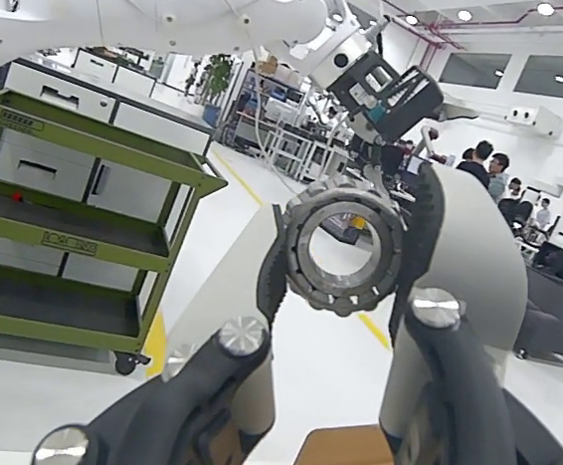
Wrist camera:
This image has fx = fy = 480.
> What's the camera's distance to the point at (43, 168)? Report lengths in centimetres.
166.2cm.
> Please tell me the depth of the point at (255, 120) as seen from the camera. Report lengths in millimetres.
6188mm.
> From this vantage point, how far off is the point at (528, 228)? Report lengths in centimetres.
391.5cm.
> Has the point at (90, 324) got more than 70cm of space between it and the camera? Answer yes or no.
Yes.
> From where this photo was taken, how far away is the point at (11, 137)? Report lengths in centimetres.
159.7cm.
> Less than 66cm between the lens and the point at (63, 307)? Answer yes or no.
No.
